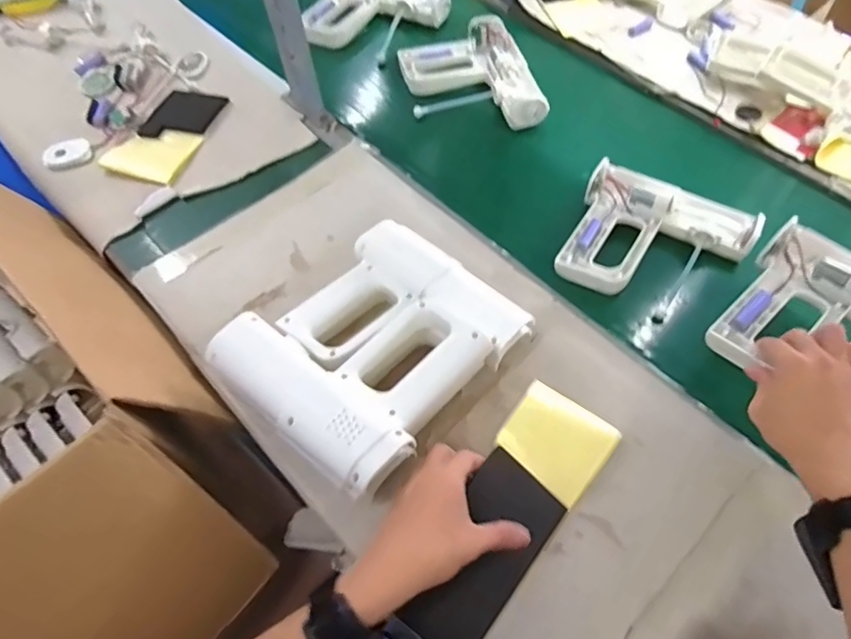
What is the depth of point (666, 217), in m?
0.643
